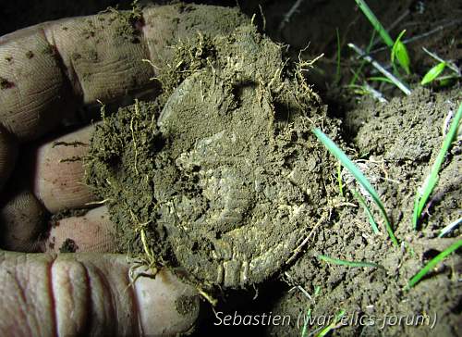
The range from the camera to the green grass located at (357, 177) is 13 centimetres.
